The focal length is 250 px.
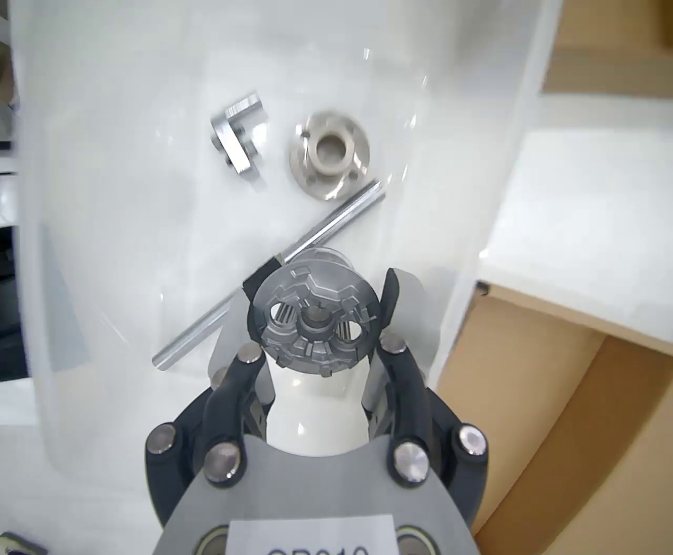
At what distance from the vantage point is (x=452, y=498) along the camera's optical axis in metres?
0.06

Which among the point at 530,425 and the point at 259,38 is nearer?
the point at 259,38

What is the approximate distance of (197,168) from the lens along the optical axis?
0.18 metres

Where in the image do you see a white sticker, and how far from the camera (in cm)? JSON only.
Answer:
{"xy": [310, 536], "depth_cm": 4.6}

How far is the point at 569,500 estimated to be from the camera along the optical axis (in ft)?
0.68

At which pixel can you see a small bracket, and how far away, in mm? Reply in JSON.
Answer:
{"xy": [236, 139], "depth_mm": 169}

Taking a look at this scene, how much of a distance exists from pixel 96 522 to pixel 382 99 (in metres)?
0.54

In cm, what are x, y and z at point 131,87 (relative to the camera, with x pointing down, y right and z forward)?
(-13.3, -13.7, 16.5)

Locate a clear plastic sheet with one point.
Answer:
(105, 210)

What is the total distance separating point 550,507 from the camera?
22.0 centimetres

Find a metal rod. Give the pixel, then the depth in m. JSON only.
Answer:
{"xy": [336, 215], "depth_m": 0.195}

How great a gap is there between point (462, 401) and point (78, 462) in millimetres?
408

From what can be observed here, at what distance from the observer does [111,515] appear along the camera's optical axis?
0.889ft

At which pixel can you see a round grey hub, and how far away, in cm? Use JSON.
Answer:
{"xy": [315, 321], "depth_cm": 11.3}

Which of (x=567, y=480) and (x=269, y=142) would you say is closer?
(x=269, y=142)

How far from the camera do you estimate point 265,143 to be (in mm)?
181

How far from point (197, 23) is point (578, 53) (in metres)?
0.30

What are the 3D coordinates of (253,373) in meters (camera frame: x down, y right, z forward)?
(0.032, -0.024, 0.083)

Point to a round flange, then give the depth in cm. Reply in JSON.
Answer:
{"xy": [328, 155], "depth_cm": 17.9}

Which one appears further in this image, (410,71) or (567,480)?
(567,480)

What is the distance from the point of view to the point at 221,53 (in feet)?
0.54

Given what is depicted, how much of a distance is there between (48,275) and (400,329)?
0.892ft

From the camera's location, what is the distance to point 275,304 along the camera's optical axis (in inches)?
4.27
